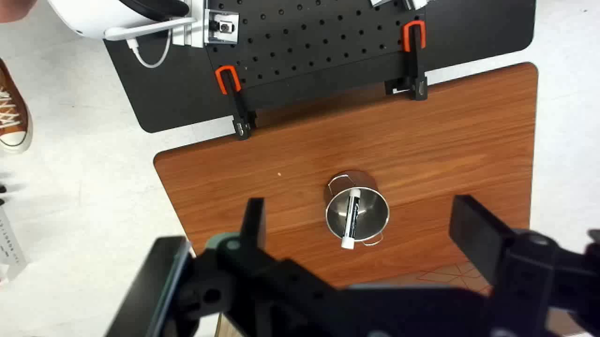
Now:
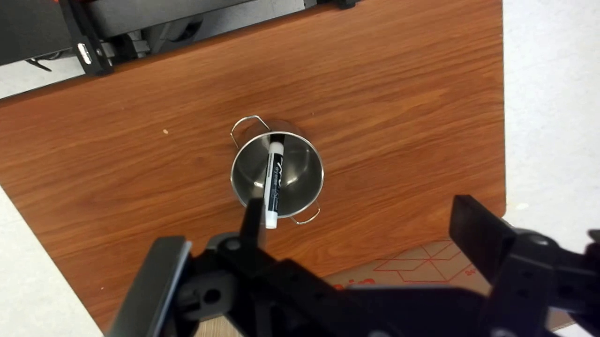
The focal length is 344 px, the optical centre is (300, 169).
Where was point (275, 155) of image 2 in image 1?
[355, 198]
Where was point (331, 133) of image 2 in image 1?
[394, 181]
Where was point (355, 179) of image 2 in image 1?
[408, 213]
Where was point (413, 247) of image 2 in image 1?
[448, 265]
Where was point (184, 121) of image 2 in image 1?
[292, 168]
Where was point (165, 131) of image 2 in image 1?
[279, 173]
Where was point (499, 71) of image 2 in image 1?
[530, 143]
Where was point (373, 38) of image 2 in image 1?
[432, 118]
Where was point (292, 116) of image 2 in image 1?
[367, 168]
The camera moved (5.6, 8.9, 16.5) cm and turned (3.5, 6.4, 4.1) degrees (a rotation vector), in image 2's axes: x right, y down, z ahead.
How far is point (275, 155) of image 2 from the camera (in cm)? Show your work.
Same point in image 1: (355, 198)
Lens distortion: small
Without the rotation = (355, 198) rotated by (-3.5, -6.4, -4.1) degrees = (319, 216)
Disparity in y = 216 - 155 = 61 px
Pixels from centre = 216 - 169 = 47 px
Depth = (focal length · move down - pixels from centre · move ahead) / disparity = (344 · 8.9 - 47 · 16.5) / 61 = (3061.6 - 775.5) / 61 = 2286.1 / 61 = 37.5 cm
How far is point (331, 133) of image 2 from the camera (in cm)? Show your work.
Same point in image 1: (394, 181)
Lens distortion: small
Without the rotation = (394, 181) rotated by (-3.5, -6.4, -4.1) degrees = (355, 196)
Disparity in y = 196 - 133 = 63 px
Pixels from centre = 196 - 169 = 27 px
Depth = (focal length · move down - pixels from centre · move ahead) / disparity = (344 · 8.9 - 27 · 16.5) / 63 = (3061.6 - 445.5) / 63 = 2616.1 / 63 = 41.5 cm
